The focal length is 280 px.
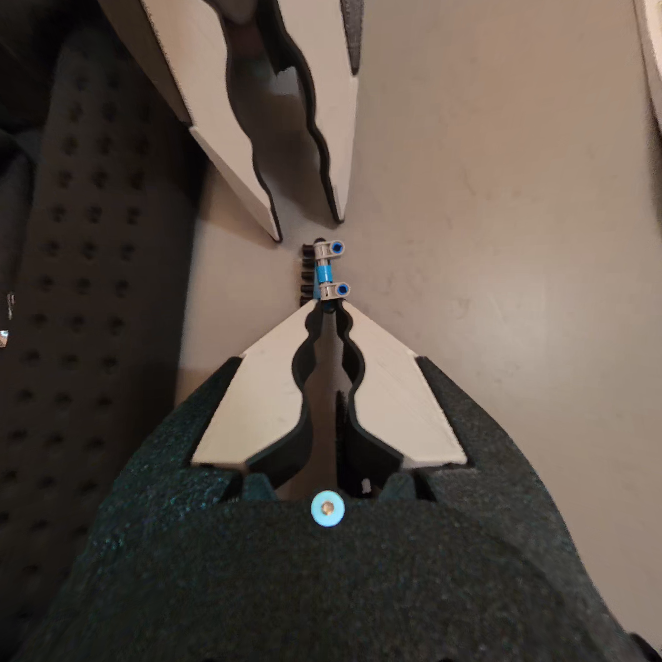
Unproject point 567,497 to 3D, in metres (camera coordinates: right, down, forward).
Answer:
(0.125, 0.089, 0.147)

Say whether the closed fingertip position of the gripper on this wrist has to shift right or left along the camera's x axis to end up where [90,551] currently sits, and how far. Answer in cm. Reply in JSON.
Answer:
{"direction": "left", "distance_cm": 4.2}

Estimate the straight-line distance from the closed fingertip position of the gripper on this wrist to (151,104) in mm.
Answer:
163

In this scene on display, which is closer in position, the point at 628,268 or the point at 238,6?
the point at 238,6

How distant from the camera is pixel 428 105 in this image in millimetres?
176

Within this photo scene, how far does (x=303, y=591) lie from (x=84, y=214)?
21.5cm

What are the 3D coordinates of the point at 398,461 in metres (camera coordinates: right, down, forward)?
(0.016, 0.030, 0.064)

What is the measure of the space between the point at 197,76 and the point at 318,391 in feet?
0.508

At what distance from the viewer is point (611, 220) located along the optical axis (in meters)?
0.161

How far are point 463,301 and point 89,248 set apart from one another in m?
0.220

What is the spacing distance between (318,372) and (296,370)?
74 mm

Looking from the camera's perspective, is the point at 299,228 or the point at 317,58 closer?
the point at 317,58

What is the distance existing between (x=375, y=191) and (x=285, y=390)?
0.477 feet

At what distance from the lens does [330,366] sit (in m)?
0.164

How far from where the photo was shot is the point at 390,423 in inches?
2.83

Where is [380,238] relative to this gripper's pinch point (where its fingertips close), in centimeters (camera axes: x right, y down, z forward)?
(3.1, -4.1, 1.8)

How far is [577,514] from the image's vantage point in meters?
0.146

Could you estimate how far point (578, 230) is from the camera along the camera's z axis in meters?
0.161

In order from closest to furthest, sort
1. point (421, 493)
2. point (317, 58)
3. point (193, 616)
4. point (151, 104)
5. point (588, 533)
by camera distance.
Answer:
point (193, 616), point (421, 493), point (317, 58), point (588, 533), point (151, 104)

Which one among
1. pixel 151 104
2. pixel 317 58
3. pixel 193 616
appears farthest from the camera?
pixel 151 104

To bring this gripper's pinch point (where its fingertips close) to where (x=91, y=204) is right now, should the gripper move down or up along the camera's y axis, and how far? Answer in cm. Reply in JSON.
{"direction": "up", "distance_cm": 5.9}

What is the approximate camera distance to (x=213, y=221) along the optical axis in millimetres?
179

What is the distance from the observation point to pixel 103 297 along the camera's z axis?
0.517 feet

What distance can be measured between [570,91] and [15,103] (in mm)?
357

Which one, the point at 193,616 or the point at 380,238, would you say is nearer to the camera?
the point at 193,616

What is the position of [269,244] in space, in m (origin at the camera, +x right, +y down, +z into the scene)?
(-0.039, -0.055, 0.175)

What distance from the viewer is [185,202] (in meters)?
0.171
